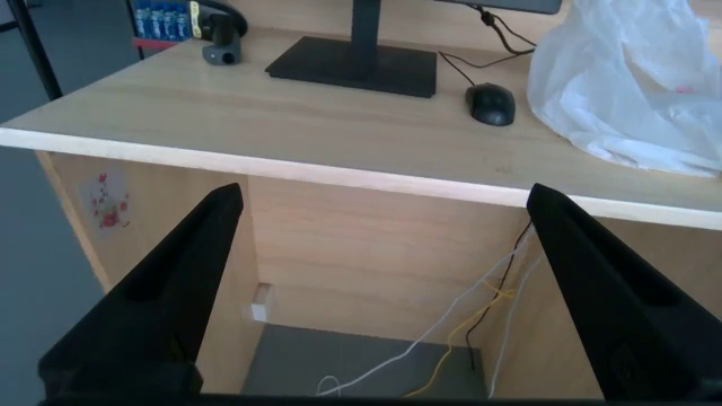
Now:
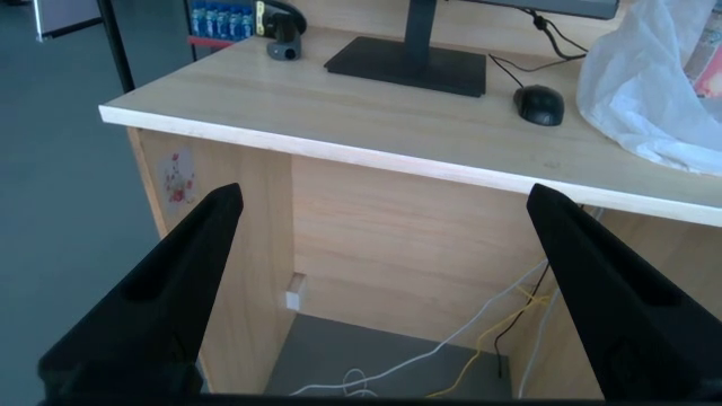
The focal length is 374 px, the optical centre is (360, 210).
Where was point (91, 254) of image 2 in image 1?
[35, 278]
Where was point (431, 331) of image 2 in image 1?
[403, 331]
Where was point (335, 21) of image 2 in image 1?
[280, 21]
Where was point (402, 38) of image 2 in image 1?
[348, 37]
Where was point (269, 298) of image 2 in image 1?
[231, 313]
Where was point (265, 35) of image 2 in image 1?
[203, 38]
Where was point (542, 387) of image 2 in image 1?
[513, 378]
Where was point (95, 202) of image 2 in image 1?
[37, 221]
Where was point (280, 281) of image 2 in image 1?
[245, 293]
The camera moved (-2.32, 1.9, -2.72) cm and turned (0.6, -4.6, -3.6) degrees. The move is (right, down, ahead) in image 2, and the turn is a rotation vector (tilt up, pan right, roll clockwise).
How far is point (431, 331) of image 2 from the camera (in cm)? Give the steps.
In image 1: (403, 331)
Lens distortion: small
Without the rotation = (403, 331) rotated by (-0.6, 4.6, 3.6) degrees = (426, 340)
Parallax in y = 340 - 331 = 9 px, too small to triangulate
Depth: about 127.2 cm
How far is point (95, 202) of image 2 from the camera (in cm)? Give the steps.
In image 1: (37, 221)
Lens distortion: small
Without the rotation = (37, 221) rotated by (-0.6, 4.6, 3.6) degrees = (86, 206)
Parallax in x = 86 - 95 = -9 px, too small to triangulate
Depth: about 171.9 cm
